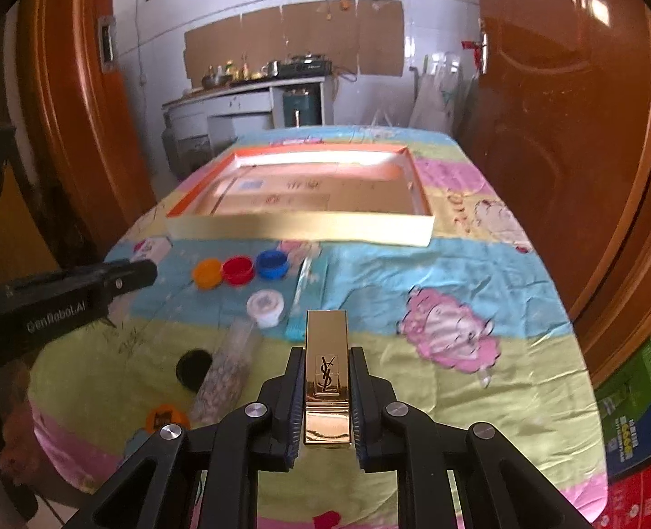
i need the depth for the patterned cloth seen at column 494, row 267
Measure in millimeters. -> 242 millimeters
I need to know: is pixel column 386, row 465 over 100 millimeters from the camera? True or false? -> false
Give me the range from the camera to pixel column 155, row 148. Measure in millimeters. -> 2324 millimeters
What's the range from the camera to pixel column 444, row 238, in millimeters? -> 278 millimeters
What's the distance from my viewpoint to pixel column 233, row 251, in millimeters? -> 284 millimeters
